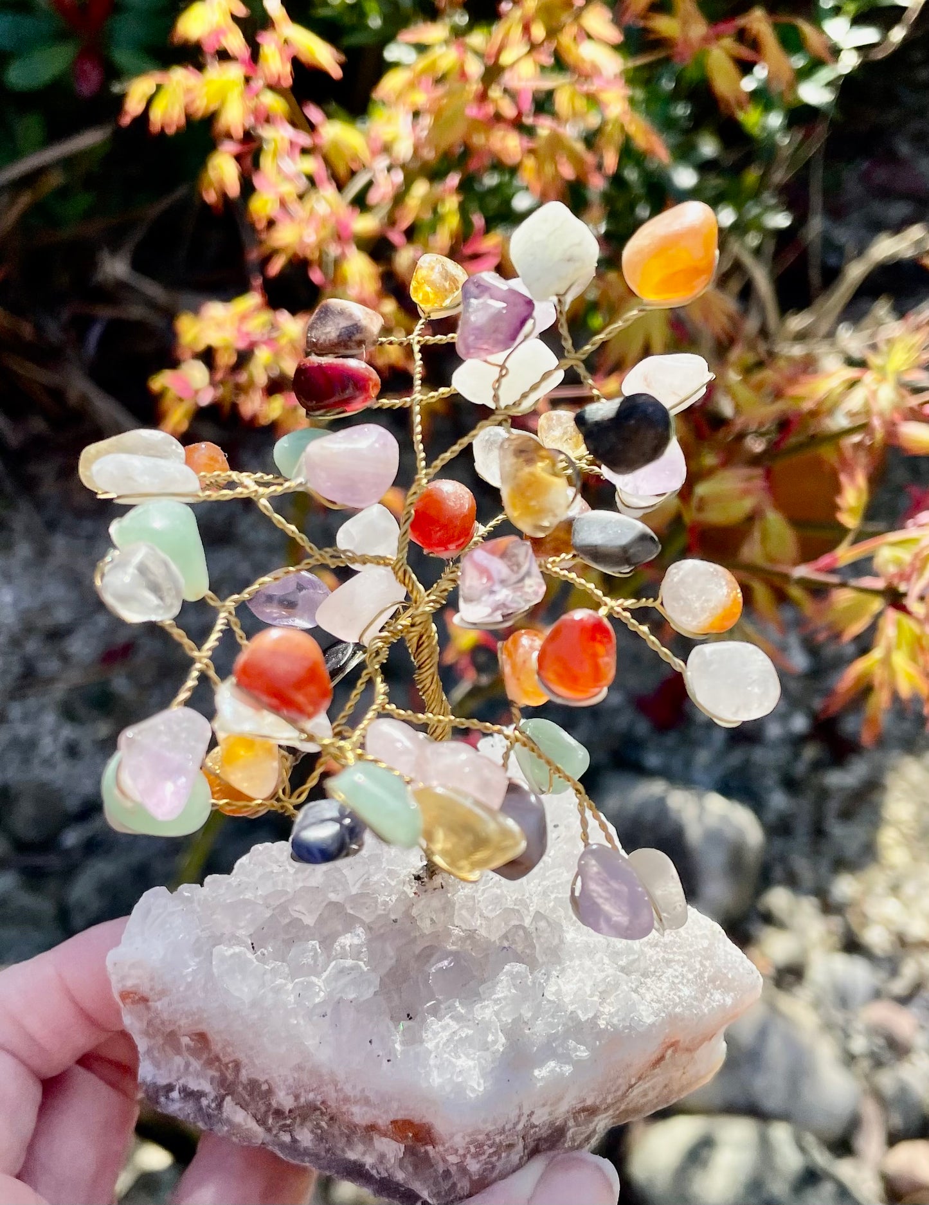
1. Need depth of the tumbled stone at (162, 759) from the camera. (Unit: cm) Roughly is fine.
15 cm
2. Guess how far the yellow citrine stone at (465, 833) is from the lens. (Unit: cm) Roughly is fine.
14 cm
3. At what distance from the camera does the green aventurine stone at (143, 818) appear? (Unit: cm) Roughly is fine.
15 cm
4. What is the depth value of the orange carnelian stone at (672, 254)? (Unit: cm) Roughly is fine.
15 cm
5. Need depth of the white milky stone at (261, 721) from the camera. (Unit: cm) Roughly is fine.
15 cm
